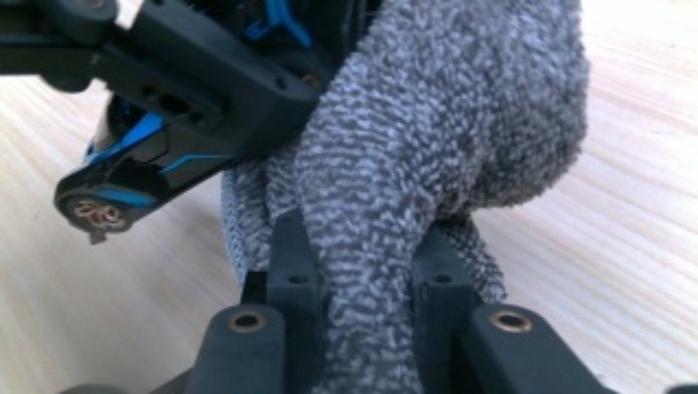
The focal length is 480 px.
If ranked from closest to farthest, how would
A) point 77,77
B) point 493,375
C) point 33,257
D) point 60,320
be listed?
1. point 493,375
2. point 77,77
3. point 60,320
4. point 33,257

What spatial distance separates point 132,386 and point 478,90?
0.172 meters

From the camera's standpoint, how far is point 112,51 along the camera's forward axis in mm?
84

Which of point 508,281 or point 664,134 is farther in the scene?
point 664,134

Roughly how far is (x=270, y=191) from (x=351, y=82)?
0.094 ft

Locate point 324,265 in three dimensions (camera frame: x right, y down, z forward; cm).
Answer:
(-0.4, 1.1, 7.9)

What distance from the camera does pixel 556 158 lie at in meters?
0.102

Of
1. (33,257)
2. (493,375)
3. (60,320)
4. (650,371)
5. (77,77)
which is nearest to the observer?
(493,375)

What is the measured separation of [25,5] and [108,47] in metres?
0.014

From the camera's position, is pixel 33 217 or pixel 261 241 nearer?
pixel 261 241

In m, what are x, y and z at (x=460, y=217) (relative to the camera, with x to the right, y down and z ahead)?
(0.025, 0.005, 0.112)

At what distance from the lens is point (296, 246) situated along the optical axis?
0.083 metres

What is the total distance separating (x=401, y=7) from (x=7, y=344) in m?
0.220

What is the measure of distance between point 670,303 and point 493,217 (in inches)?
2.72

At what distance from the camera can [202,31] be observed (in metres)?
0.088

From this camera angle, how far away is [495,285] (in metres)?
0.110

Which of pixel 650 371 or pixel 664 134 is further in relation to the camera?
pixel 664 134

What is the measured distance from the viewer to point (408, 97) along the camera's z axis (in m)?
0.088

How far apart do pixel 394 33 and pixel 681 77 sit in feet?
0.709

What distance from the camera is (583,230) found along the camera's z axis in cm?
20.2

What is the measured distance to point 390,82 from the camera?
0.088 m

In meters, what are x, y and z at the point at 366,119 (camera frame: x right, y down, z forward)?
(0.003, -0.014, 0.086)

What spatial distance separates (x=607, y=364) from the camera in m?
0.172
